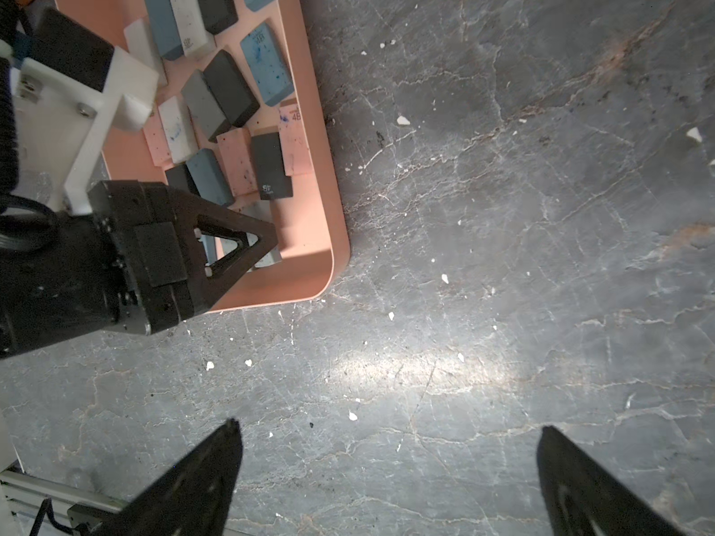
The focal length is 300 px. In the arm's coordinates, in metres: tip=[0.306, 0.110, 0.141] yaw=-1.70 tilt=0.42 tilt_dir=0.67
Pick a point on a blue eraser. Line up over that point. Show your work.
Blue eraser: pixel (261, 47)
Where the gripper would land: (452, 310)
Gap right in the picture ≈ -0.141 m
Gap up in the picture ≈ 0.176 m
Picture right, in the arm's axes = (cos(yaw), sin(yaw)) = (cos(-1.70), sin(-1.70)) = (-0.129, -0.992)
Picture up, in the arm's axes = (-sin(yaw), cos(yaw)) = (0.992, -0.129)
Move = gap right × picture right + gap up × picture up = -0.141 × (-0.129, -0.992) + 0.176 × (0.992, -0.129) = (0.193, 0.117) m
Target = tip + move = (0.306, 0.110) + (0.193, 0.117) = (0.499, 0.227) m
Distance to move = √(0.193² + 0.117²) = 0.226 m
Lined up to begin with (within 0.02 m)? 0.226 ≥ 0.02, so no
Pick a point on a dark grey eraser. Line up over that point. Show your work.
Dark grey eraser: pixel (207, 114)
Where the gripper would land: (452, 310)
Gap right in the picture ≈ -0.193 m
Gap up in the picture ≈ 0.137 m
Picture right, in the arm's axes = (cos(yaw), sin(yaw)) = (cos(-1.70), sin(-1.70)) = (-0.129, -0.992)
Picture up, in the arm's axes = (-sin(yaw), cos(yaw)) = (0.992, -0.129)
Move = gap right × picture right + gap up × picture up = -0.193 × (-0.129, -0.992) + 0.137 × (0.992, -0.129) = (0.161, 0.174) m
Target = tip + move = (0.306, 0.110) + (0.161, 0.174) = (0.467, 0.284) m
Distance to move = √(0.161² + 0.174²) = 0.237 m
Lined up to begin with (within 0.02 m)? 0.237 ≥ 0.02, so no
